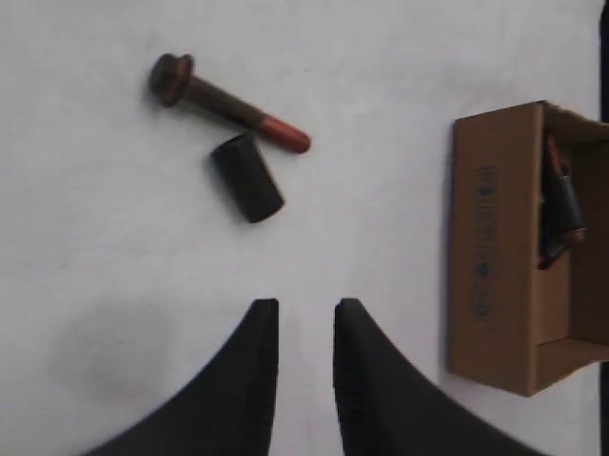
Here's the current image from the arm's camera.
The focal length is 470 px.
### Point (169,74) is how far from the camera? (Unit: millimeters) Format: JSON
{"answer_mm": 170}

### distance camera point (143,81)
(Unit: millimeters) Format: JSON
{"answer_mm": 178}

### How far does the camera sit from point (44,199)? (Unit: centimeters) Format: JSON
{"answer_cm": 15.9}

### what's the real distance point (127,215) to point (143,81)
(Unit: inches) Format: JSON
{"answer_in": 2.0}

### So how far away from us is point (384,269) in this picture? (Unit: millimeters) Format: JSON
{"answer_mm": 251}

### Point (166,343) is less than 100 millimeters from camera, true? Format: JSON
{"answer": false}

